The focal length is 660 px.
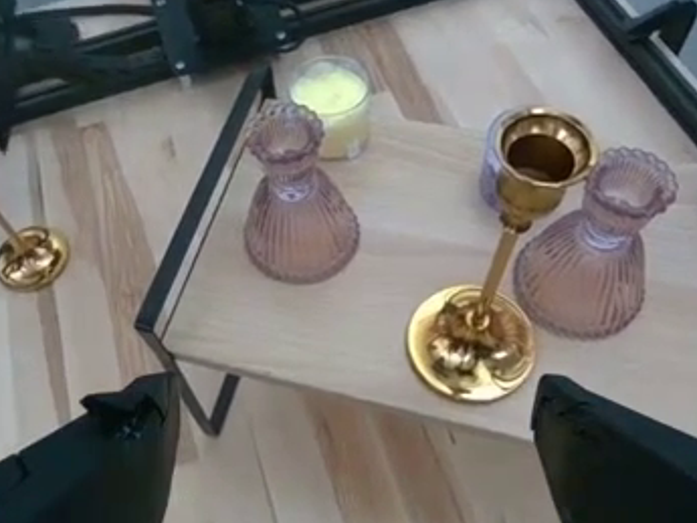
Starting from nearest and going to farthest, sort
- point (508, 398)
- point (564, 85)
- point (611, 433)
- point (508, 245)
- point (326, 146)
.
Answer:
1. point (611, 433)
2. point (508, 245)
3. point (508, 398)
4. point (326, 146)
5. point (564, 85)

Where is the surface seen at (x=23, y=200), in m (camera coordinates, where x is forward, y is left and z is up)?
(0.612, 0.315, 0.059)

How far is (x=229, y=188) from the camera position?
41.7 centimetres

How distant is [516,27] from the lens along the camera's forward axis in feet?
2.29

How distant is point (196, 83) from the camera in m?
0.68

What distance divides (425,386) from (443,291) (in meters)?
0.06

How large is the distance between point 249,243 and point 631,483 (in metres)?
0.32

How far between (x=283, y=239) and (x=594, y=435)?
288mm

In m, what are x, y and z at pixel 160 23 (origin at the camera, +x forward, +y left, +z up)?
(0.683, 0.198, 0.250)

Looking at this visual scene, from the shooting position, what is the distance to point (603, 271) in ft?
1.10

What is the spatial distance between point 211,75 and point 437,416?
484 millimetres

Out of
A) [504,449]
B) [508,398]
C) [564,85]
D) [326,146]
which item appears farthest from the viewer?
[564,85]

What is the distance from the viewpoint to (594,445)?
8.9 cm

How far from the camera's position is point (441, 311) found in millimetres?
360

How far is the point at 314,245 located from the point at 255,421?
18.5 cm

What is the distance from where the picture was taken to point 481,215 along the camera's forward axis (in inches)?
15.72

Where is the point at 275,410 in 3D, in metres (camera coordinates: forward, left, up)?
(0.493, 0.056, -0.115)

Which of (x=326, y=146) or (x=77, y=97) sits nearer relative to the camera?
(x=326, y=146)

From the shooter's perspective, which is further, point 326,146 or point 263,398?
point 263,398

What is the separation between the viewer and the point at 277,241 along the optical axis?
0.37 metres

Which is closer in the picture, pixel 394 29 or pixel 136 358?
pixel 136 358

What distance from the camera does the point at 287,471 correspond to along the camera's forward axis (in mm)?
467

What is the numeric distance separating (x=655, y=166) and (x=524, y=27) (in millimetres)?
440
